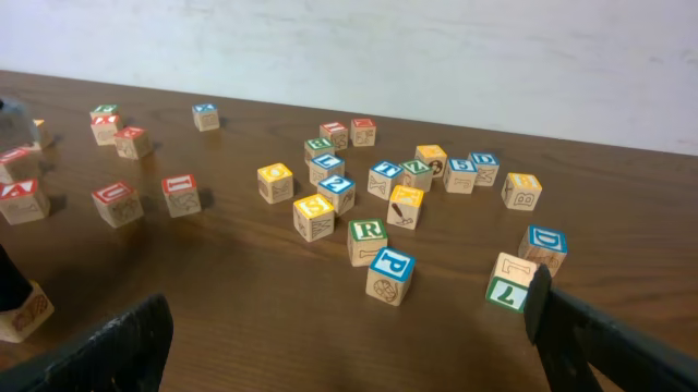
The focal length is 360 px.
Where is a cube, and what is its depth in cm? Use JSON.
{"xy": [388, 279], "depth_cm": 27.2}
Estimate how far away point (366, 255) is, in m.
0.31
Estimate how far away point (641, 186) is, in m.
0.46
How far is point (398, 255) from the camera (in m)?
0.29
